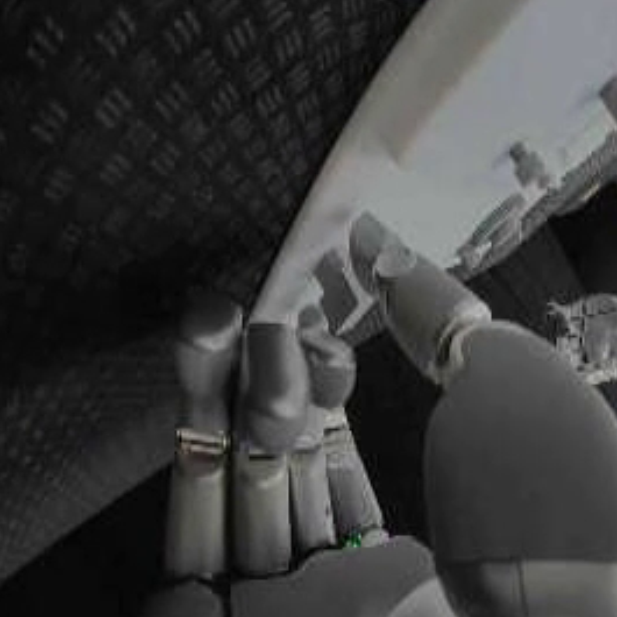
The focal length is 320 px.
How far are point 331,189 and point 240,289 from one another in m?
0.049

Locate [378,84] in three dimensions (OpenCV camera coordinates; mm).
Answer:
(16, -47, 75)

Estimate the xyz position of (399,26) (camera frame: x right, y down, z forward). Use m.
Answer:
(0.019, -0.057, 0.066)

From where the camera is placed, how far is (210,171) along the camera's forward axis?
0.242 ft

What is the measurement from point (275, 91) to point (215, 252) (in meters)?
0.045

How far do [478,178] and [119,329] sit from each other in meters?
0.141

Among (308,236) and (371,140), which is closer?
(371,140)

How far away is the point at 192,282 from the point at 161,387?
6.1 cm

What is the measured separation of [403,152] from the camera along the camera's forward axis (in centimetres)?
7.6

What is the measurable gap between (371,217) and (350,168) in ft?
0.088

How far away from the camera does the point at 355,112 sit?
0.082 metres

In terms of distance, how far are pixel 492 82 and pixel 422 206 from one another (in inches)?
3.09

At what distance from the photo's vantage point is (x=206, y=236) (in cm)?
9.0

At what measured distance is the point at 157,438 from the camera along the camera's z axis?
182 mm

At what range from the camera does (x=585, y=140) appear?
0.619 feet

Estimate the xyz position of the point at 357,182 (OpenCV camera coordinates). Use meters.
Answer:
(0.015, -0.033, 0.099)

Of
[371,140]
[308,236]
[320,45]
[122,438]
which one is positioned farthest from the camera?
[122,438]

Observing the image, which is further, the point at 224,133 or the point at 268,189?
the point at 268,189

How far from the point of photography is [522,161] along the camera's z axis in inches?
4.08

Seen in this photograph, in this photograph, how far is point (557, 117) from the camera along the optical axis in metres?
0.106

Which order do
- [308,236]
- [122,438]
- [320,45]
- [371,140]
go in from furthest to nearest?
[122,438], [308,236], [371,140], [320,45]

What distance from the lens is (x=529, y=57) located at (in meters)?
0.062

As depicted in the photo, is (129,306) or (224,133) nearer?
(224,133)
